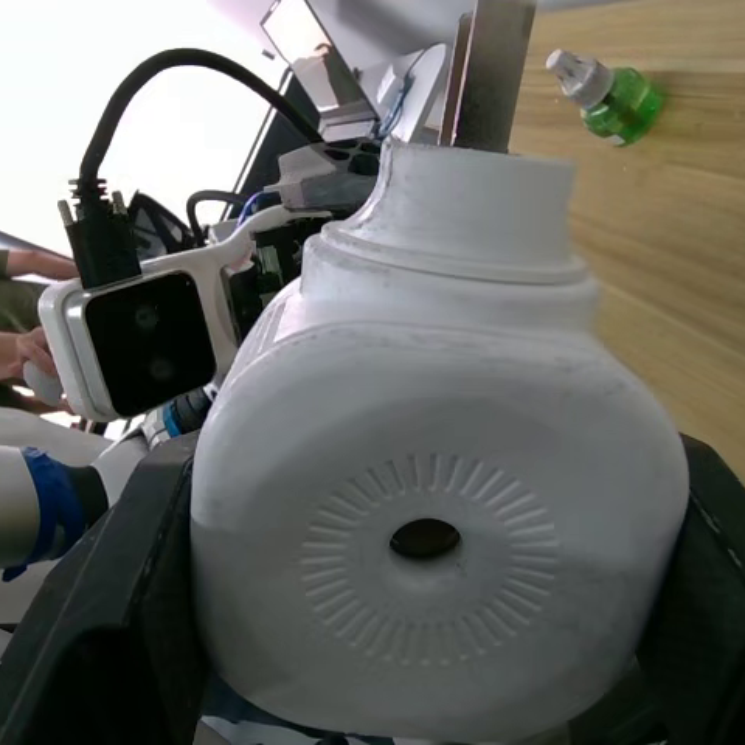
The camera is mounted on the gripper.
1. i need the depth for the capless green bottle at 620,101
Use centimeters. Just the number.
39.5
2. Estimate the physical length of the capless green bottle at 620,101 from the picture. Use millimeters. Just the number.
72
